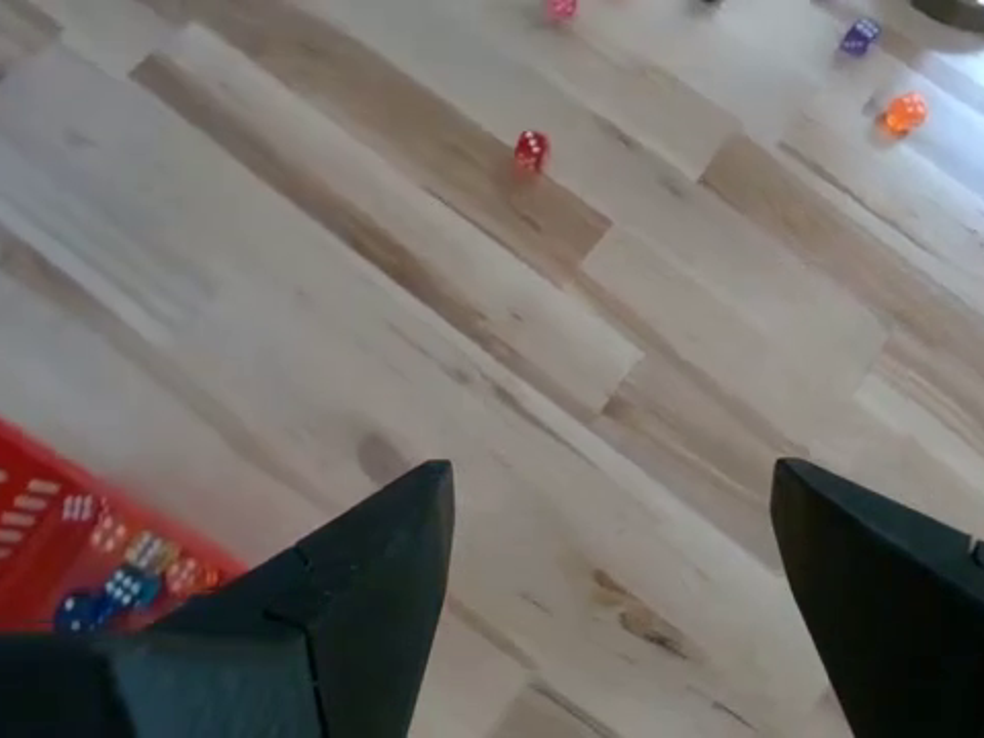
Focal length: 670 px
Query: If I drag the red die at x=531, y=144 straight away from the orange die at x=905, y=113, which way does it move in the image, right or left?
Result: Left
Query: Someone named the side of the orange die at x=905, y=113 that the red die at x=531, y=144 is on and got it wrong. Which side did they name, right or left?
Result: Right
